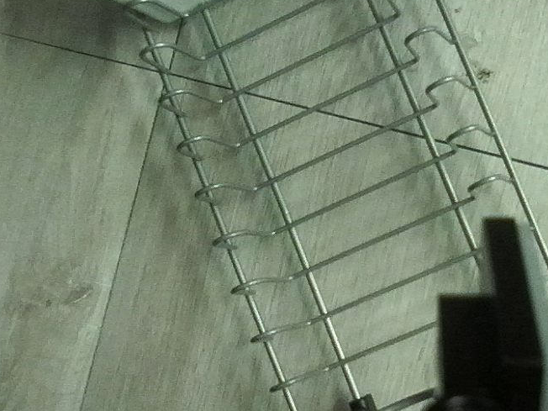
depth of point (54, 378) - 0.564 m.
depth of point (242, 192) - 0.525 m.
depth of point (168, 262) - 0.540 m.
